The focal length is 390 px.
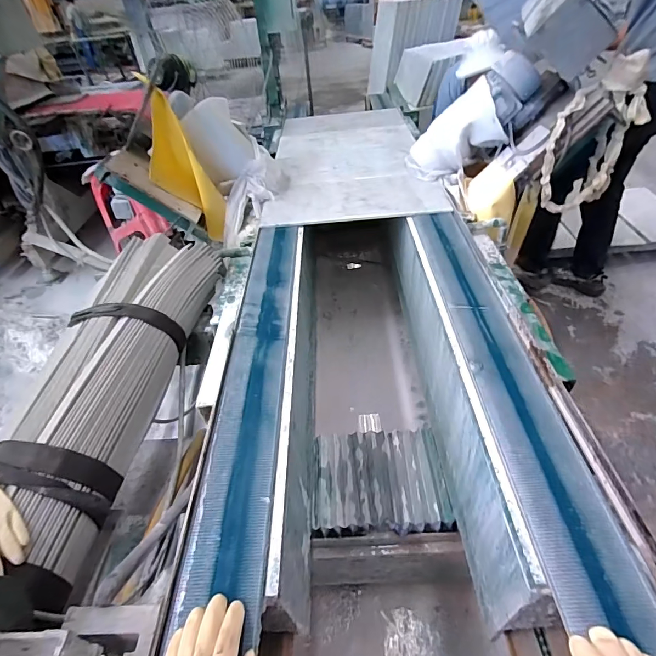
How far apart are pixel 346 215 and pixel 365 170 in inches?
12.27

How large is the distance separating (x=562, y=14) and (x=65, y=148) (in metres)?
2.217

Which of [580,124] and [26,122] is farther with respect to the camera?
[26,122]

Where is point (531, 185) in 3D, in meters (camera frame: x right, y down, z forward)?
(0.600, -0.422, 1.165)

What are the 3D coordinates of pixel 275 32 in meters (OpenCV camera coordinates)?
(-0.248, -1.384, 1.847)

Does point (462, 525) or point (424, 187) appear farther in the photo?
point (424, 187)

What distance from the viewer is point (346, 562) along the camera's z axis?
973 mm

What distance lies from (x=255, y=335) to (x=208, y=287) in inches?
13.21

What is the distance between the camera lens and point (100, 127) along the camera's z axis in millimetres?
2002

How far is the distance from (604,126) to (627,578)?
1.172 metres

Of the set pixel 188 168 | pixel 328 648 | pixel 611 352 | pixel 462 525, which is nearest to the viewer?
pixel 462 525

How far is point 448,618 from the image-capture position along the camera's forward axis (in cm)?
106.6

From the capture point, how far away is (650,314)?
182.2 cm

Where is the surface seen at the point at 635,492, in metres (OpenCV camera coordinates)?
(0.972, 0.520, 1.246)

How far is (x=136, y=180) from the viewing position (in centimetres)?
115.2

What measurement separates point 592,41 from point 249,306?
1048mm

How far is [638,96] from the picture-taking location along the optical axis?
40.27 inches

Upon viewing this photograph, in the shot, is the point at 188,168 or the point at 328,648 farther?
the point at 188,168

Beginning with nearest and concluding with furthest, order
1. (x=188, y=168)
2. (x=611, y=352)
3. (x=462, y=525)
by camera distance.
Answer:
1. (x=462, y=525)
2. (x=188, y=168)
3. (x=611, y=352)

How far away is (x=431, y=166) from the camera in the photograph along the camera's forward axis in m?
1.338

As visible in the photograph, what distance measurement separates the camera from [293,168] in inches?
58.95

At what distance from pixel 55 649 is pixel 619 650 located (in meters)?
0.604

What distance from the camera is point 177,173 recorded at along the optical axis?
1.223 m
